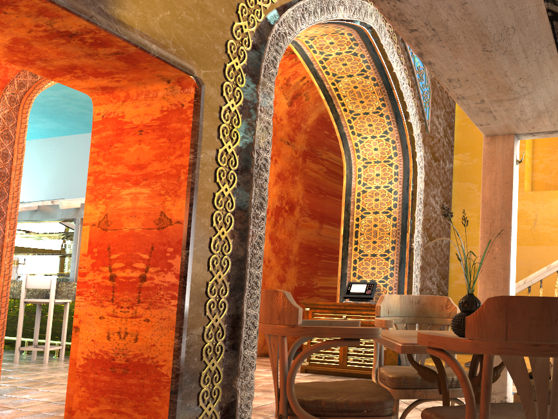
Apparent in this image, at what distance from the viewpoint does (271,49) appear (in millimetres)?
4978

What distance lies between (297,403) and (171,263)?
2.04 meters

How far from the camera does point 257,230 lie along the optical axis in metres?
4.73

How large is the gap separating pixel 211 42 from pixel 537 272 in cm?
525

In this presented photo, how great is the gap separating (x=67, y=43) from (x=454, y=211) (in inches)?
284

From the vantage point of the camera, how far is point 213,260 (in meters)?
4.44

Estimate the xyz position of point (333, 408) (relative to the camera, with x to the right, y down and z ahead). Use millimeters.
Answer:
(259, 922, 2501)

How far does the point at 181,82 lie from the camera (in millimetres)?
4450

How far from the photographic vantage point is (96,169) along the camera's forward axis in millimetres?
4901

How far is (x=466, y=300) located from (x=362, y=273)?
5.41 meters

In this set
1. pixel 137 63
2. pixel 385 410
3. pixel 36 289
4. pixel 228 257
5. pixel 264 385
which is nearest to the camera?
pixel 385 410

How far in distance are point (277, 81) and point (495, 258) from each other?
6972 millimetres

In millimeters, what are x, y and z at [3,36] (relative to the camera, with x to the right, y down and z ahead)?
(-1704, -1075, 4028)

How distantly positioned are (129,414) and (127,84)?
2.50 meters

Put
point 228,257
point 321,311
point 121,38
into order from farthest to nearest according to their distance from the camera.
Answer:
1. point 321,311
2. point 228,257
3. point 121,38

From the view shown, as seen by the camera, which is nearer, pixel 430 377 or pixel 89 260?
pixel 430 377

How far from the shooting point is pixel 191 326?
422 cm

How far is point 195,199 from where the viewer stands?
431 centimetres

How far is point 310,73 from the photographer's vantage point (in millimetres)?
7837

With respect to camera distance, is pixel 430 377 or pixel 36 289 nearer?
pixel 430 377

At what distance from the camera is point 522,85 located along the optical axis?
323 cm

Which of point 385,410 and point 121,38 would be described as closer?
point 385,410

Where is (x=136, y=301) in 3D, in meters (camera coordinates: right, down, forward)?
(-1.03, 0.70, 4.42)
